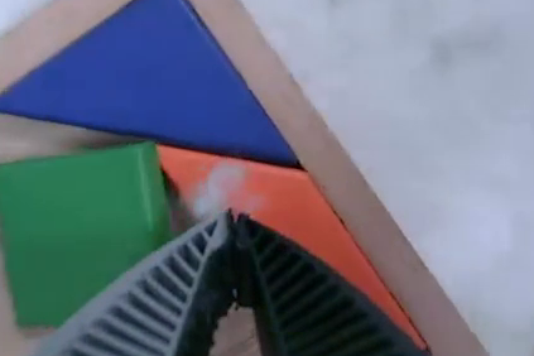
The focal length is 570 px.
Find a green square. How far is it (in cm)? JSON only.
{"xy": [83, 215], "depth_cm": 11.8}
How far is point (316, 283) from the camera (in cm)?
10.3
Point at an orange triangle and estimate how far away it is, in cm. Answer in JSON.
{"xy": [280, 196], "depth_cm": 12.1}
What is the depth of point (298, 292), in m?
0.101
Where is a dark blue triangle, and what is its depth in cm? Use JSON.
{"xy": [148, 76], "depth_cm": 12.0}
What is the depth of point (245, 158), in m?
0.123
